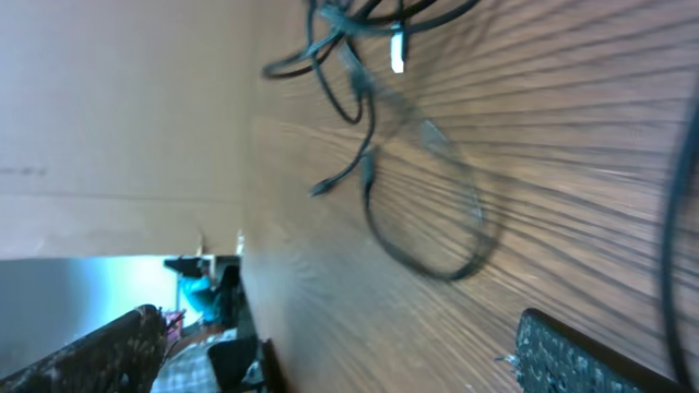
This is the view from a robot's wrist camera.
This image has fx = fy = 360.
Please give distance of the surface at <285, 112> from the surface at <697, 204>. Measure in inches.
Roughly 20.6 in in a straight line.
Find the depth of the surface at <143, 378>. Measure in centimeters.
Close to 8.4 cm.
